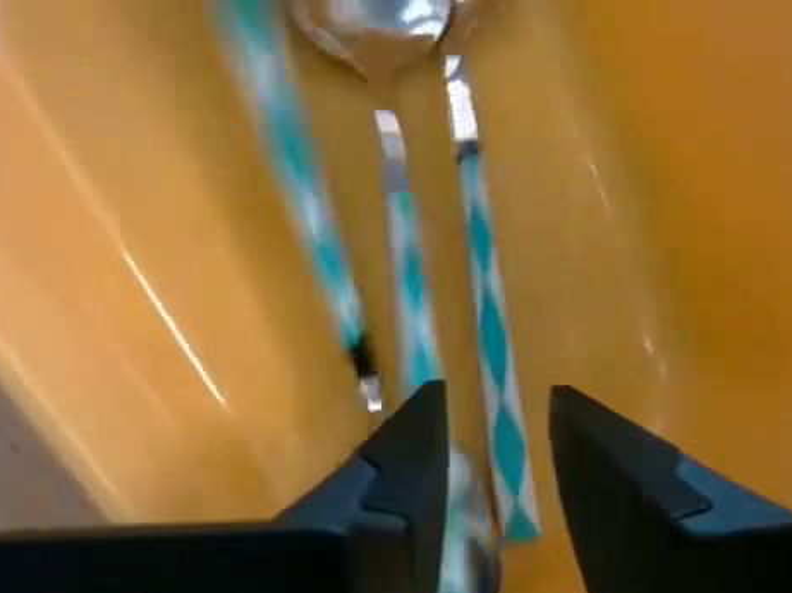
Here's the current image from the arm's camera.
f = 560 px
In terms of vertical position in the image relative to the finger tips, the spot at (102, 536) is further down.
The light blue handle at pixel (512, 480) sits 4.2 cm from the gripper's fingertips.
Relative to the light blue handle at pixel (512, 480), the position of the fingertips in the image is higher.
